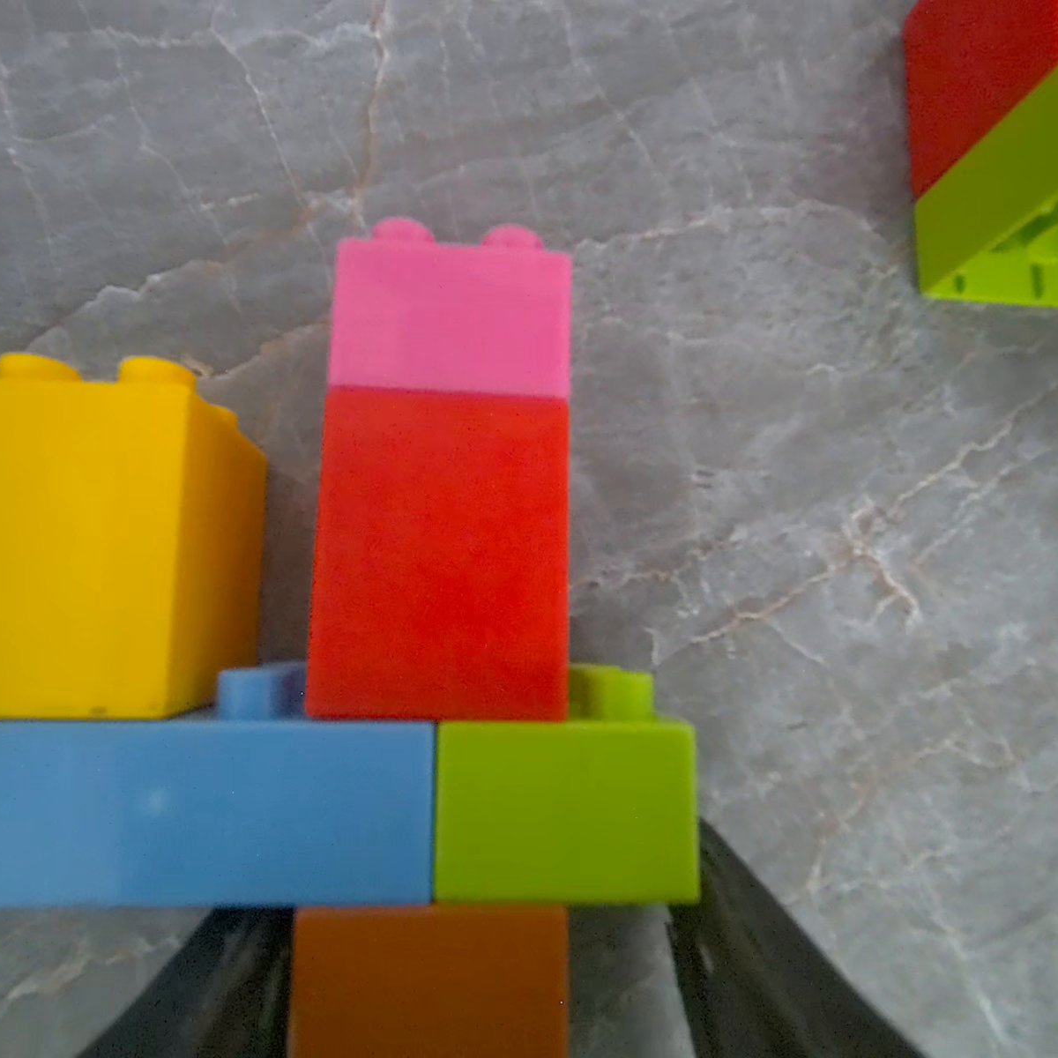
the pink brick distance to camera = 8 centimeters
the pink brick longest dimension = 3 centimeters
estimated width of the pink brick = 2 centimeters
